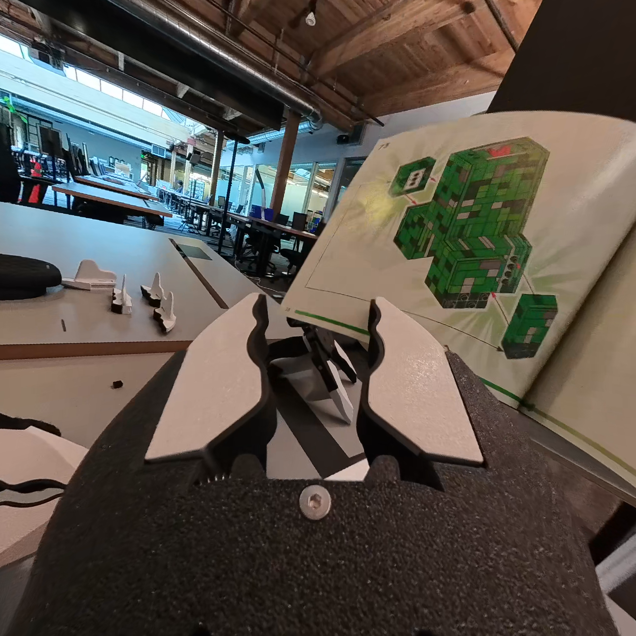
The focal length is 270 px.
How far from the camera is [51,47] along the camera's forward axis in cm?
499.3

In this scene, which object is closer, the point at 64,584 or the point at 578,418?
the point at 64,584

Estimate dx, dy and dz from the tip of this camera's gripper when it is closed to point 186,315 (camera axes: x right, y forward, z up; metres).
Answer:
(-0.259, 0.380, -0.004)

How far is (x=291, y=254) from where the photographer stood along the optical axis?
3711mm

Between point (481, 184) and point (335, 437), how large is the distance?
308mm

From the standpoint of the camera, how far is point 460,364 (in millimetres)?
86

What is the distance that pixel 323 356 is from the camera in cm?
37.1

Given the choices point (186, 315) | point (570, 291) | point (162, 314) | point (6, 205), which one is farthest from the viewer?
point (6, 205)

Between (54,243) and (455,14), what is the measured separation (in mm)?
3707

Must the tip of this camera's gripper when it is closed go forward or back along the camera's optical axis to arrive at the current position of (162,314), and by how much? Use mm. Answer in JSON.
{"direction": "forward", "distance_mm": 318}

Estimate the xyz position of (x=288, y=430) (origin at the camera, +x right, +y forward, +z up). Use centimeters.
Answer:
(-3.7, 33.3, -14.0)

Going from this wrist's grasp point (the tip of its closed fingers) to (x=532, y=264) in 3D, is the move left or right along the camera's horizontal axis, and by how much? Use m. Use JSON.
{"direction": "right", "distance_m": 0.123}

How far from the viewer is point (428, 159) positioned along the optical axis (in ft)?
0.680

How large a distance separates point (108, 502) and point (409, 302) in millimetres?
163

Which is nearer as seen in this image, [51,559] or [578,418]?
[51,559]

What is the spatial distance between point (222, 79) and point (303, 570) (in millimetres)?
5755

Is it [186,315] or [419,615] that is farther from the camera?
[186,315]

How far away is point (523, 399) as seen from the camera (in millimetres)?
151

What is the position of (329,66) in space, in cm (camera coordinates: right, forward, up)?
(16.6, 386.7, 365.1)

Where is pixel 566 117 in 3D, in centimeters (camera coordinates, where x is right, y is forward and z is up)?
(16.0, 17.2, 12.9)

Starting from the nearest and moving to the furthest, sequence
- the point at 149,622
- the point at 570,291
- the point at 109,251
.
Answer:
the point at 149,622, the point at 570,291, the point at 109,251

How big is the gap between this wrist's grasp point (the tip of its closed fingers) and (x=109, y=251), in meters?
0.914

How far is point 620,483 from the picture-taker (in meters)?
0.133

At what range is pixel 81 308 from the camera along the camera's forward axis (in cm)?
44.0

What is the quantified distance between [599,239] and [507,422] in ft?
0.500

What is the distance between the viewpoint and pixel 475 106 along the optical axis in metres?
3.467
